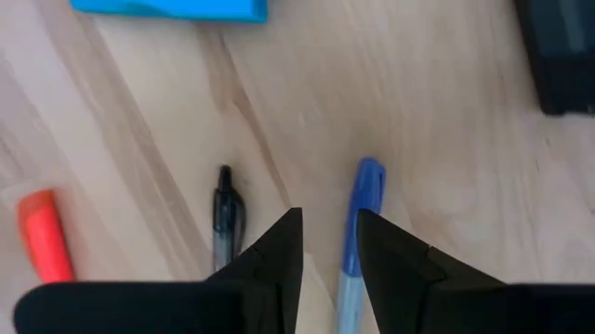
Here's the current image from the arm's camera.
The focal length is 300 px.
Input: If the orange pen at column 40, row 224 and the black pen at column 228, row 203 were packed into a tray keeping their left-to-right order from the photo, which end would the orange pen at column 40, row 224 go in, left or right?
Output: left
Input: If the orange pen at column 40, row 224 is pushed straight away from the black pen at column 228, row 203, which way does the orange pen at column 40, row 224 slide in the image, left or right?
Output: left
